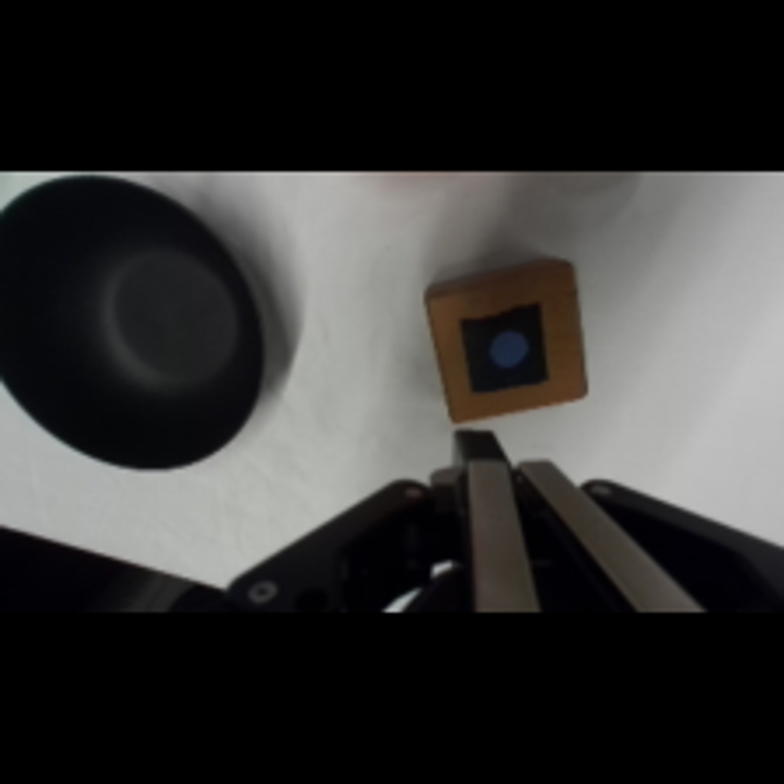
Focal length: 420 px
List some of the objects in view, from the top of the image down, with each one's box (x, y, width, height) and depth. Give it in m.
black bowl: [0, 178, 262, 291]; 0.302 m
wooden block: [427, 259, 161, 165]; 0.243 m

